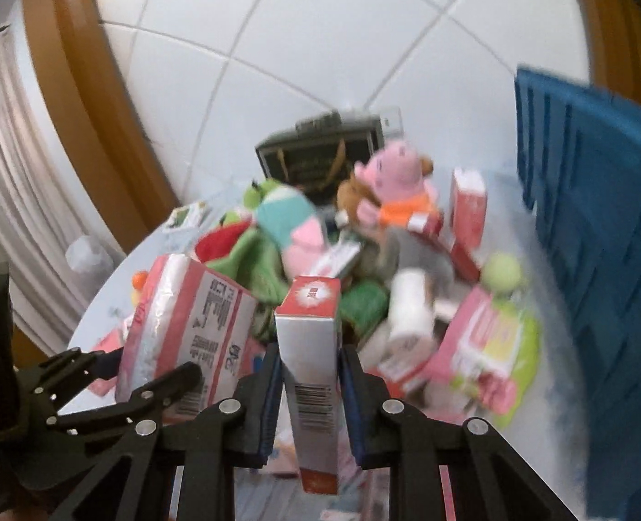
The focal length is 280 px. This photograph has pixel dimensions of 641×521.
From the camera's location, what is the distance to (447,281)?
30.0cm

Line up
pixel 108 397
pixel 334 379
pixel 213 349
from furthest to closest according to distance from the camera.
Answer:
pixel 108 397, pixel 213 349, pixel 334 379

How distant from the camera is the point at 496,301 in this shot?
25.9cm

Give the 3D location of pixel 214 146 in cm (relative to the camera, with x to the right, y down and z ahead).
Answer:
(-29.4, -32.2, 70.5)

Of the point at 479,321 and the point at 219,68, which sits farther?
the point at 219,68

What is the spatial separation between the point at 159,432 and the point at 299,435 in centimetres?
7.3

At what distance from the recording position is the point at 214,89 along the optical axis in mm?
595

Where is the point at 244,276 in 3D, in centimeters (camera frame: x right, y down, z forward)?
(-8.3, 1.7, 30.2)

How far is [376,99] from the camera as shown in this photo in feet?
2.027

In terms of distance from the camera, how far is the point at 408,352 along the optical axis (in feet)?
0.717

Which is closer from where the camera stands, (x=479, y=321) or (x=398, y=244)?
(x=479, y=321)

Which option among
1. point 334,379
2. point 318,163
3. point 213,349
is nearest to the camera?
point 334,379

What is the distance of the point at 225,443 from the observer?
0.190 ft

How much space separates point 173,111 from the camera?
625 millimetres

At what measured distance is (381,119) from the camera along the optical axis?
2.138ft

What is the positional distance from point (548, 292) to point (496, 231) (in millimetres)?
149

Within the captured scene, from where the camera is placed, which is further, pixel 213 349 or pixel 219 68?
pixel 219 68

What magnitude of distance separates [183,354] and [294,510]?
193mm

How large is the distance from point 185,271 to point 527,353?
30.5 centimetres

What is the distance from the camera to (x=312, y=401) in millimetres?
105

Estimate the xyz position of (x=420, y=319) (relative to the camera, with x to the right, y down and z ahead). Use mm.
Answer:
(89, 52, 236)

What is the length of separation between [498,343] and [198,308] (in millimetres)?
256
